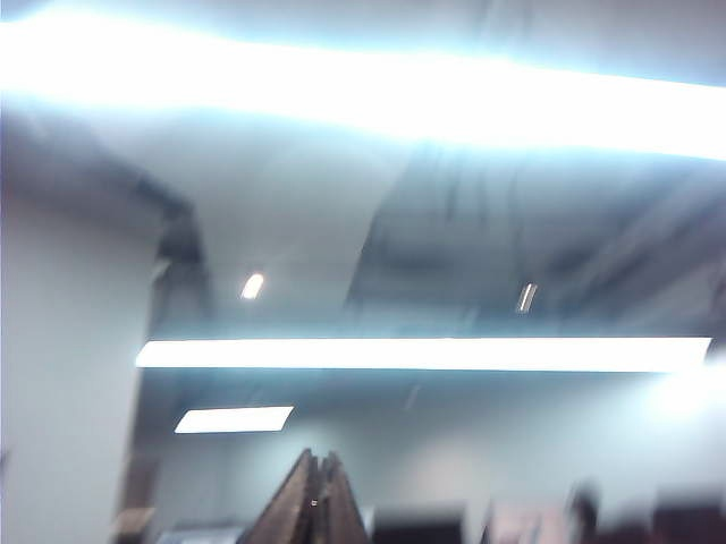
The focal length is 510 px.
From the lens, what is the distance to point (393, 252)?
300.9cm

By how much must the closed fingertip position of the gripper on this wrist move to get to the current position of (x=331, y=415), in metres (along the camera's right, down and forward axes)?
(-0.259, 0.992, 3.564)

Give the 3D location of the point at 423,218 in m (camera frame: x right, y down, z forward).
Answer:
(0.287, -0.277, 2.726)

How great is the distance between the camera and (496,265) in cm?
312.6

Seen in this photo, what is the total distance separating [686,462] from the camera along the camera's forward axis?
2.956m

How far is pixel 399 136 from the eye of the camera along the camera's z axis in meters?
2.219

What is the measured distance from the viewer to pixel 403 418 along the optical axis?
11.772ft

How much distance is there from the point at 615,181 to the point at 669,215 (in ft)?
1.413

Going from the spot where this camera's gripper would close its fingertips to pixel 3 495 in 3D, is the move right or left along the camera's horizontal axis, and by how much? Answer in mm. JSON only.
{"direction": "left", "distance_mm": 991}

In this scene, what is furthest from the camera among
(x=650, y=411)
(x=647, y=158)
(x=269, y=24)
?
(x=650, y=411)

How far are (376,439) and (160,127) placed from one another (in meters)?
2.393

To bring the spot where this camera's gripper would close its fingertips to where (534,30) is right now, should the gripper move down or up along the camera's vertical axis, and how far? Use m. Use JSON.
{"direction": "up", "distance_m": 0.823}

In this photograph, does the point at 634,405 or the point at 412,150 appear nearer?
the point at 412,150

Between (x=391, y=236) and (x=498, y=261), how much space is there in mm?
699

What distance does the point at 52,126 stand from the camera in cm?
196.8

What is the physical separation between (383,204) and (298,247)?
623 mm

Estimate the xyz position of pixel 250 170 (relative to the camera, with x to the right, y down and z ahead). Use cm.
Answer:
(-55.6, -46.5, 240.5)

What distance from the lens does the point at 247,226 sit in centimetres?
278.4

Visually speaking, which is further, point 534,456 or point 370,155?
point 534,456

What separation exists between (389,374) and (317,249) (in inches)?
50.70

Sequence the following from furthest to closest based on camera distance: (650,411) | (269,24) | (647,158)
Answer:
(650,411) → (647,158) → (269,24)

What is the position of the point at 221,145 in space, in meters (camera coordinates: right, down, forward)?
(-0.647, -0.546, 2.263)

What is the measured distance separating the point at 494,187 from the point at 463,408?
1727 millimetres

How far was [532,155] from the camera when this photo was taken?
2.306 meters

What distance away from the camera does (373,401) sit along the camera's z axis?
3.685 metres

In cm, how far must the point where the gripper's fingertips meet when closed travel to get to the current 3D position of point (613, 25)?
195.3
